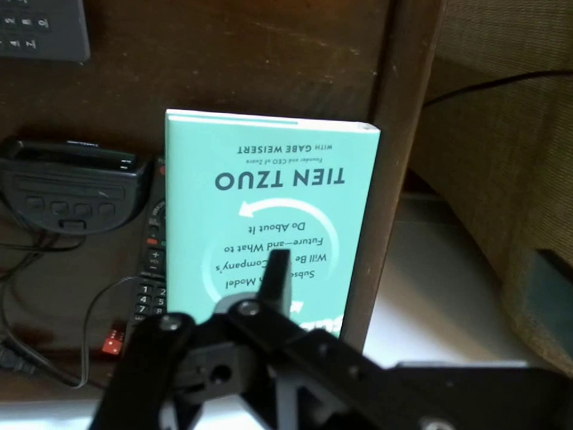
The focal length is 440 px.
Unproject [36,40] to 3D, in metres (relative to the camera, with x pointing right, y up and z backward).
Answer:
(-0.158, 0.111, -0.294)

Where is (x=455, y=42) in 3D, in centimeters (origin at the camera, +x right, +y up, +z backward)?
(30.4, 31.0, -76.5)

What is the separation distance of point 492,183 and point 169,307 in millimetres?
518

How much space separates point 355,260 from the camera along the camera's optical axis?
38.6 centimetres

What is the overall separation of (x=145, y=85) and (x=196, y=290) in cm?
16.0

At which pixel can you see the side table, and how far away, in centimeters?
(296, 54), 33.5 centimeters

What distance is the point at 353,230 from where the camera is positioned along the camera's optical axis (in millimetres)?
372

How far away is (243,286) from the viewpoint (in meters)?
0.36

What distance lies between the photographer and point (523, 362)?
55.6 centimetres

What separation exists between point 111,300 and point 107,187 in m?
0.12

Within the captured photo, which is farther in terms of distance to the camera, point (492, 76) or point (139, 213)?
point (492, 76)

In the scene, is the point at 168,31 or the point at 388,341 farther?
the point at 388,341

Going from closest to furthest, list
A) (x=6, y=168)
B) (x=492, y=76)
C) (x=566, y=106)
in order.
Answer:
(x=6, y=168) → (x=566, y=106) → (x=492, y=76)

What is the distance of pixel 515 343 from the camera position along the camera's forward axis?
23.25 inches

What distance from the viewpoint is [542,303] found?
0.14m

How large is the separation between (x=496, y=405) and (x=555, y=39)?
1.928 ft

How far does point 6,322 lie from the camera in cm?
40.8

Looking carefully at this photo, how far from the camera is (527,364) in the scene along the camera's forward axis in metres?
0.55
